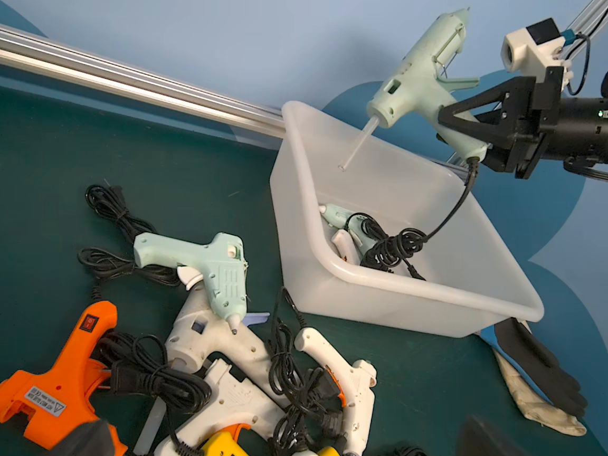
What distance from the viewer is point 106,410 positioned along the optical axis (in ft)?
0.92

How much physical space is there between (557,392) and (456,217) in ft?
0.94

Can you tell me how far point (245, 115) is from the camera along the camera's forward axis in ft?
1.69

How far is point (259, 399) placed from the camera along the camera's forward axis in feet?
1.07

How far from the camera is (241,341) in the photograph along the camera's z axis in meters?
0.34

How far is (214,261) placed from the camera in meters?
0.34

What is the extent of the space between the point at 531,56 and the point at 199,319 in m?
0.40

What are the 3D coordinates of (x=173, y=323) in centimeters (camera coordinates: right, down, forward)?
(-12.1, 8.2, 32.6)

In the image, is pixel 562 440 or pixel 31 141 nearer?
pixel 31 141

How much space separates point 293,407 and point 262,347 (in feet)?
0.19

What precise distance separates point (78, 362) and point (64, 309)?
60mm

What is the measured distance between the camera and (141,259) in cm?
33.2

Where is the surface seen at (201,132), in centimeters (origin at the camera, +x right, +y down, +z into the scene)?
(-16.1, -13.9, 54.0)

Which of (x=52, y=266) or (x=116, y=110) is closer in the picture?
(x=52, y=266)

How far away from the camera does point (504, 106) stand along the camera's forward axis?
1.150ft

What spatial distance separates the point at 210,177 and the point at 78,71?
0.639ft

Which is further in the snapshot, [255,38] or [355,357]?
[255,38]

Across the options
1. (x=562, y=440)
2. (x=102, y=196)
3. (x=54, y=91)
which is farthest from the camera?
(x=562, y=440)

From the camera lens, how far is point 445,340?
1.776 ft

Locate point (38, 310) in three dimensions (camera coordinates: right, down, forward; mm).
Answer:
(-226, 65, 294)

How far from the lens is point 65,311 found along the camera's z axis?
0.999 feet

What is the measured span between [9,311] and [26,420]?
0.278 ft

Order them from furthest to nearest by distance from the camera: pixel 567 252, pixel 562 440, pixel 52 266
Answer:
pixel 567 252 > pixel 562 440 > pixel 52 266
